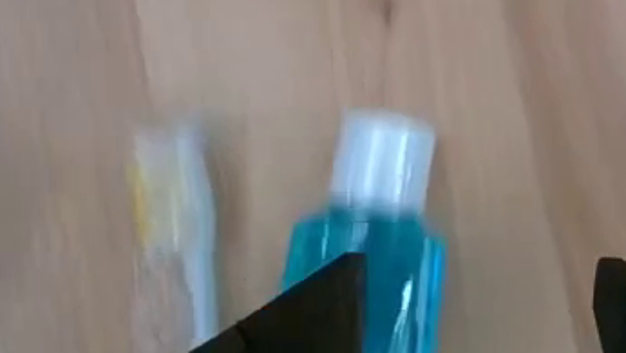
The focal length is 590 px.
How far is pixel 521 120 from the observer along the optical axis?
15.0 centimetres

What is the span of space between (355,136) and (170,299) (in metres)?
0.065

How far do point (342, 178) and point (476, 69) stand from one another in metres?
0.047

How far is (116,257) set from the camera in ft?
0.549

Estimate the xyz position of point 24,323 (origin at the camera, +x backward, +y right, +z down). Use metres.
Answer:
(-0.170, -0.074, 0.039)

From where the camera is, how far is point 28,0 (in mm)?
180

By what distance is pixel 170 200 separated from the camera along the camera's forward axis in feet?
0.545

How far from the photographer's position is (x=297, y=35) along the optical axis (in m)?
0.164

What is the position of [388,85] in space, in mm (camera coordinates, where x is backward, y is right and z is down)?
(-158, 21, -24)

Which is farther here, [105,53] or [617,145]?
[105,53]

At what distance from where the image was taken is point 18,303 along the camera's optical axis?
6.74 inches

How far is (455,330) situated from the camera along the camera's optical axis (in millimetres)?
148

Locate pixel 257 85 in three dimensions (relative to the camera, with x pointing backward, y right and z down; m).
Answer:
(-0.165, -0.014, -0.025)

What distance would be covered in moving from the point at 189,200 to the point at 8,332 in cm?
5.8

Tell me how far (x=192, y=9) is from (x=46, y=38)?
0.136 feet

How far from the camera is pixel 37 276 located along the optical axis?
0.561ft

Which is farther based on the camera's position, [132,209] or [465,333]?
[132,209]

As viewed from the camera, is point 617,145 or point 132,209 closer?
point 617,145

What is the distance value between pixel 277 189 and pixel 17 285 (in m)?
0.074

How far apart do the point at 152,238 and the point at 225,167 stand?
1.05 inches

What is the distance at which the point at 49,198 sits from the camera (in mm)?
173
